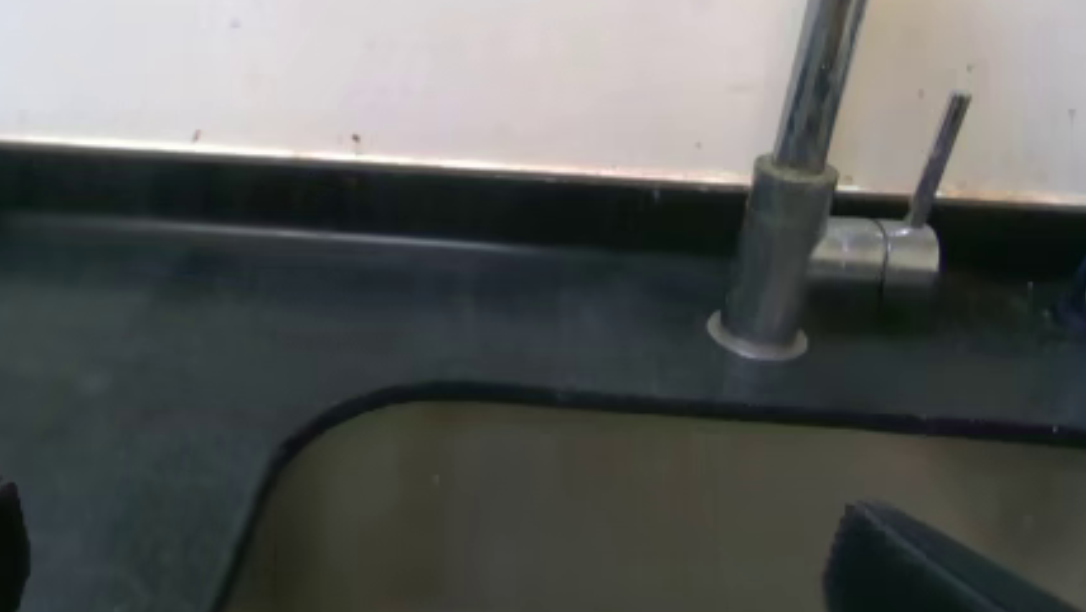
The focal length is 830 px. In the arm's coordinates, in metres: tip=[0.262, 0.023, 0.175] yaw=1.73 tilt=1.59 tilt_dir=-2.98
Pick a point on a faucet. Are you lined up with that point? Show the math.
Faucet: at (841, 64)
Spot straight below the gripper: below the picture
Error right in the picture ≈ 0.166 m
Error up in the picture ≈ 0.274 m
Picture right, in the arm's axes = (cos(yaw), sin(yaw)) = (cos(1.73), sin(1.73)) = (-0.159, 0.987)
Picture up, in the arm's axes = (-sin(yaw), cos(yaw)) = (-0.987, -0.159)
Move = error right × picture right + error up × picture up = 0.166 × (-0.159, 0.987) + 0.274 × (-0.987, -0.159) = (-0.297, 0.120) m
Goal = tip + move = (0.262, 0.023) + (-0.297, 0.120) = (-0.035, 0.143) m
Length of the move = √((-0.297)² + 0.120²) = 0.320 m
Lined up (within 0.02 m)? 0.320 ≥ 0.02, so no
